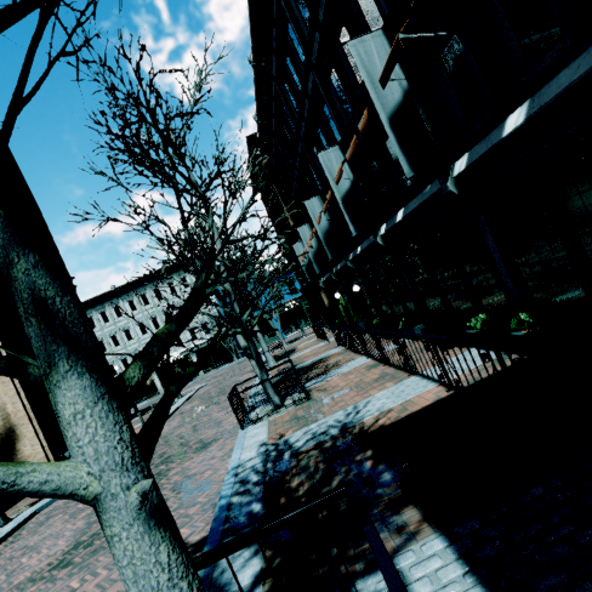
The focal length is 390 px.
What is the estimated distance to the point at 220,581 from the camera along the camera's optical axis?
13.9 feet

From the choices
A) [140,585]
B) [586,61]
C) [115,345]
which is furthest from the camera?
[115,345]

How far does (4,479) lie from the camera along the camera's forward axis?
60.0 inches

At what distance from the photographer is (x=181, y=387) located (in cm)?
263

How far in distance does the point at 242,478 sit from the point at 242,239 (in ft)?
18.6

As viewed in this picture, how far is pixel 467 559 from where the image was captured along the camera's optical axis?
3.05 metres

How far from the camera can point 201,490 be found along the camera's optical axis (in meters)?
7.80

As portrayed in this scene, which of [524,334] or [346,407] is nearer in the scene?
[524,334]

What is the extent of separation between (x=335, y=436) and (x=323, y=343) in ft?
50.6

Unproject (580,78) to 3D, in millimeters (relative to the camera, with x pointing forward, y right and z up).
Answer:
(4394, 3192, 2429)

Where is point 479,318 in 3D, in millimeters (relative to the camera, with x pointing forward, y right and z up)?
(8505, 4075, -513)

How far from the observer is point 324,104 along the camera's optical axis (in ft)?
45.0

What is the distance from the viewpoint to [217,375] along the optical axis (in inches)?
1440

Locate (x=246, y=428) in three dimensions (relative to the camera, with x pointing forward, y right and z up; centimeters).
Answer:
(1060, -134, -369)

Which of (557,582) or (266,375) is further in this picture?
(266,375)

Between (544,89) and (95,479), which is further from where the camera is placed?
(544,89)

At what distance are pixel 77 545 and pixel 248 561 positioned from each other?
5.66m

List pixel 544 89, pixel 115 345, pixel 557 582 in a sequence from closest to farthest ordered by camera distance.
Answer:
pixel 557 582 < pixel 544 89 < pixel 115 345

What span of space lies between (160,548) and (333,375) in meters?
11.0

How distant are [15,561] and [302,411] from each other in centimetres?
727

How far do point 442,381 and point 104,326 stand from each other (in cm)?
4573

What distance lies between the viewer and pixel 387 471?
506cm

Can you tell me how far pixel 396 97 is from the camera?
7657mm
